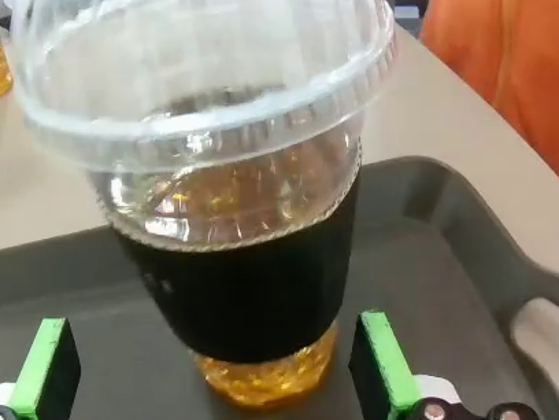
whether pixel (293, 206) is farther from the viewer than pixel (65, 29)
a) No
b) Yes
Answer: b
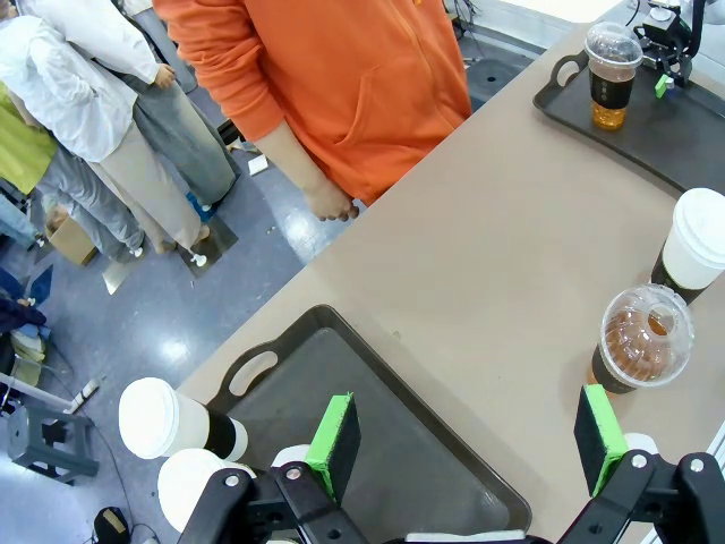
whether pixel (78, 388) is farther from the viewer than pixel (291, 358)
a) No
b) Yes
Answer: b
